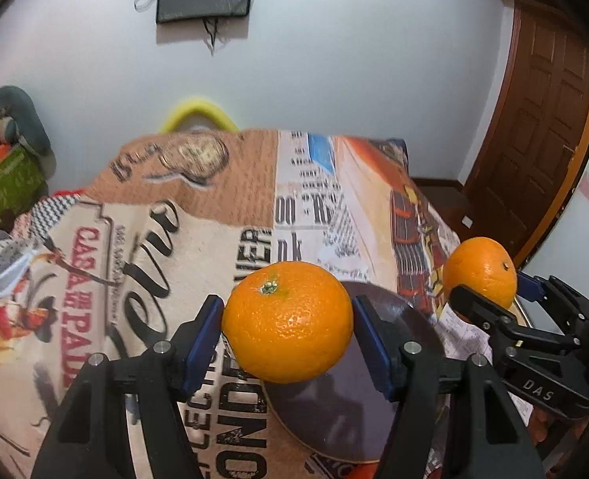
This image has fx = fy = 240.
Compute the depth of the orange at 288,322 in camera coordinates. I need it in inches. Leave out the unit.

3.6

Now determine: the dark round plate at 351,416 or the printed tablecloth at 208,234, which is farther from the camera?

printed tablecloth

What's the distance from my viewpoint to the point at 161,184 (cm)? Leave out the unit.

31.6

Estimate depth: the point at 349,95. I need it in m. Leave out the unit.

1.112

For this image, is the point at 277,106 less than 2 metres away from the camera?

Yep.

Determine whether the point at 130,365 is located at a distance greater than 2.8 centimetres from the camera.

Yep.

